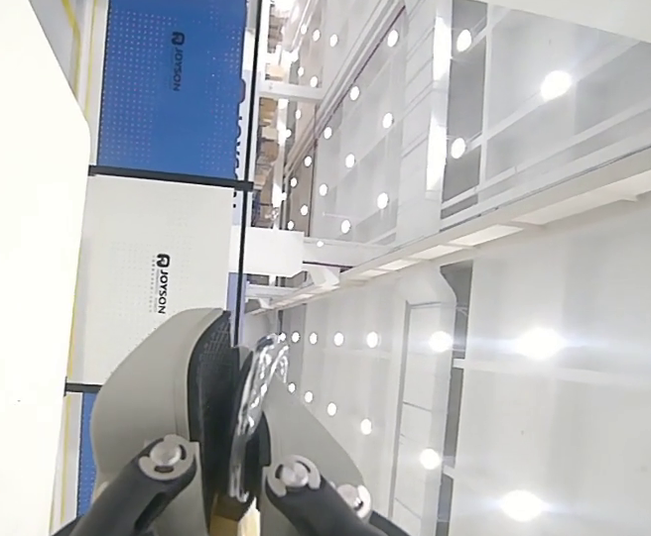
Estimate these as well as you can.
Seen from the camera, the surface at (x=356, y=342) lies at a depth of 952 cm.
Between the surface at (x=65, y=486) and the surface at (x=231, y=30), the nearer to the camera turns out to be the surface at (x=65, y=486).
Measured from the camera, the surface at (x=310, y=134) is 997 cm away.
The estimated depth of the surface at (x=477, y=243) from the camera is 828 cm.
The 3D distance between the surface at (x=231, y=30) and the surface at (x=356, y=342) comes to 703 cm.
